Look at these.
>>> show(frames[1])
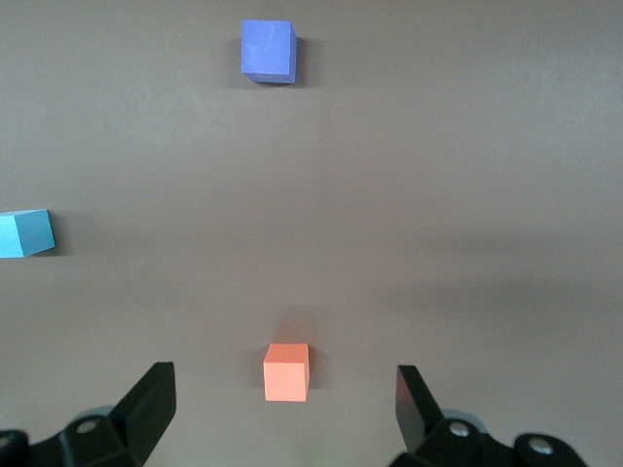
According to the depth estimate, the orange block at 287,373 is 54.8 cm from the camera.
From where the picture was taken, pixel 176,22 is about 50.8 cm away.
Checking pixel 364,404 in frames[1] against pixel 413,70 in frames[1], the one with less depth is pixel 413,70 in frames[1].
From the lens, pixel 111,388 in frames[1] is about 63.7 cm away.
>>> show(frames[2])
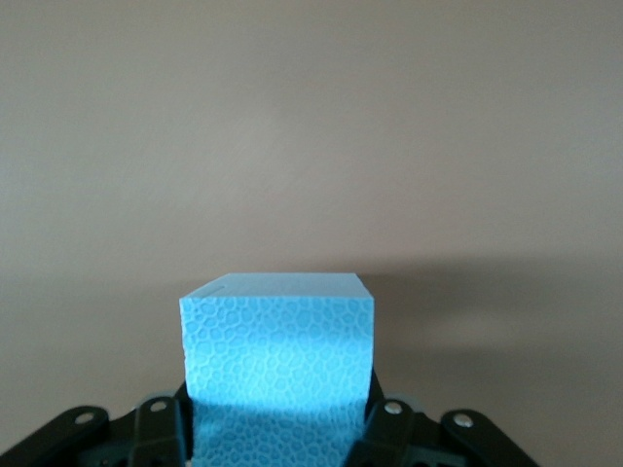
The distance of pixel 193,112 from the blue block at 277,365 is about 16.3 cm.
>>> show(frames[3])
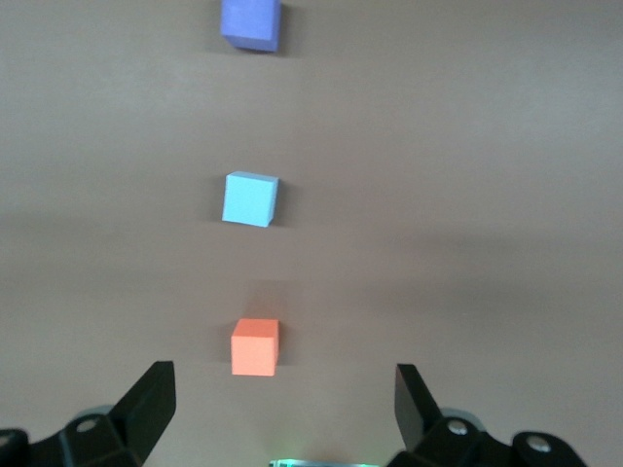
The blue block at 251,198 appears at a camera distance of 48.7 cm.
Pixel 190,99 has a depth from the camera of 51.6 cm.
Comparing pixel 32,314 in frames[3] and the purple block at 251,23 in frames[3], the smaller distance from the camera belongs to the purple block at 251,23 in frames[3].
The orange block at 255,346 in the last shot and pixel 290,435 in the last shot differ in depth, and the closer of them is the orange block at 255,346 in the last shot.
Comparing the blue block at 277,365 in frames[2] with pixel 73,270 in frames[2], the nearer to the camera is the blue block at 277,365 in frames[2].
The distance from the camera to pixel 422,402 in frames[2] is 21.3 cm.
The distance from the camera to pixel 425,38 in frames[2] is 20.5 cm.
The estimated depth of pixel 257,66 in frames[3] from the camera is 50.5 cm.
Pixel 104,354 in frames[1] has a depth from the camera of 62.4 cm.
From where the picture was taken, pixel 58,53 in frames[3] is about 50.3 cm away.
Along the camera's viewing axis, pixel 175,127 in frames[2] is 21.8 cm out.
